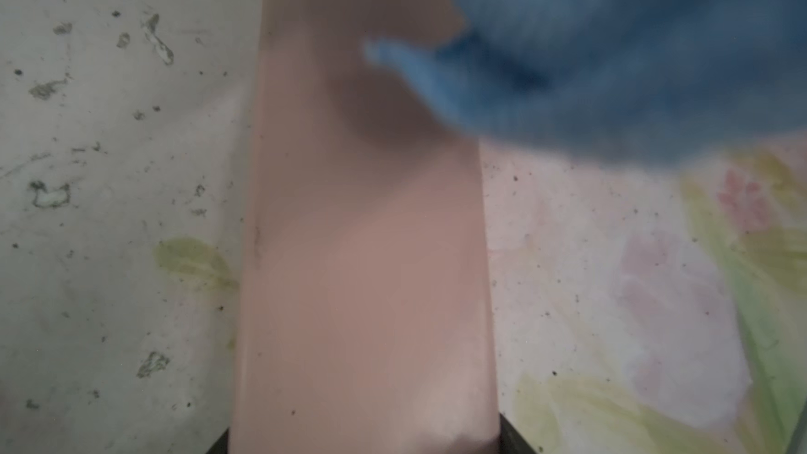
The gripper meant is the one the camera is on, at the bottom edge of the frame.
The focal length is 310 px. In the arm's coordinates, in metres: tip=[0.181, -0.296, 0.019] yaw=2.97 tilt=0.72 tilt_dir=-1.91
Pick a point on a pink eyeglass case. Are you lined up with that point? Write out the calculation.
Pink eyeglass case: at (361, 276)
Spot straight below the gripper: (367, 434)
Gap right in the image ≈ -0.005 m
Gap up in the image ≈ 0.042 m
Image right, in the arm's axes = (cos(yaw), sin(yaw)) = (cos(2.97), sin(2.97)) = (-0.985, 0.171)
Image up, in the arm's axes = (-sin(yaw), cos(yaw)) = (-0.171, -0.985)
Move = gap right × image right + gap up × image up = -0.005 × (-0.985, 0.171) + 0.042 × (-0.171, -0.985) = (-0.002, -0.042) m
Goal = tip + move = (0.181, -0.296) + (-0.002, -0.042) = (0.179, -0.338) m
Distance to move = √((-0.002)² + (-0.042)²) = 0.042 m
Lined up (within 0.02 m)? 0.042 ≥ 0.02, so no
